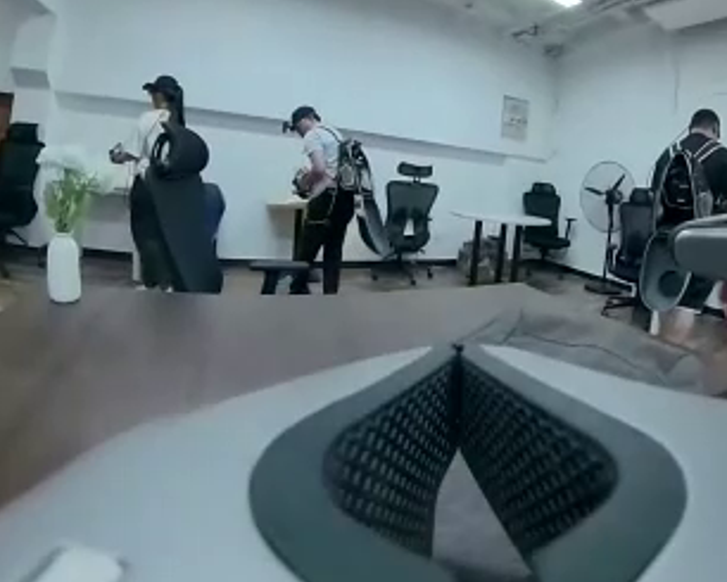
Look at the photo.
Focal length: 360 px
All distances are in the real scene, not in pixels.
distance from the point at (547, 283) to the point at (621, 58) is roughly two hundred seventy-eight centimetres
distance from the point at (390, 127) to the point at (511, 186) is roughly one hundred seventy-seven centimetres
For the point at (188, 376) versus the point at (511, 186), closer to the camera is the point at (188, 376).
The point at (547, 283) lies at roughly three hundred sixty-three centimetres from the camera.
The point at (466, 181) has a depth from the camera of three hundred ninety-one centimetres.
From the lens, the point at (661, 55) is about two hundred twenty-six centimetres away.
